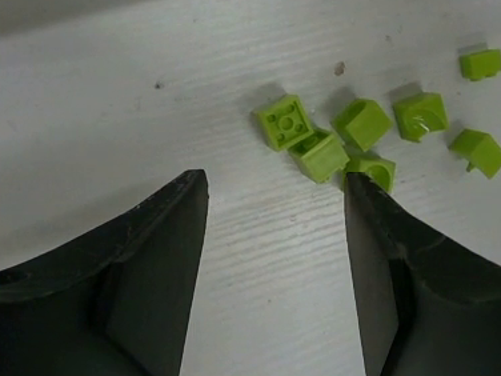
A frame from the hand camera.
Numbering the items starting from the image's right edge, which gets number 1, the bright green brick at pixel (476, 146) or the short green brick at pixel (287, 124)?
the bright green brick

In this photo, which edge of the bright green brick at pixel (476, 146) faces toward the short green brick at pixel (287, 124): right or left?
left

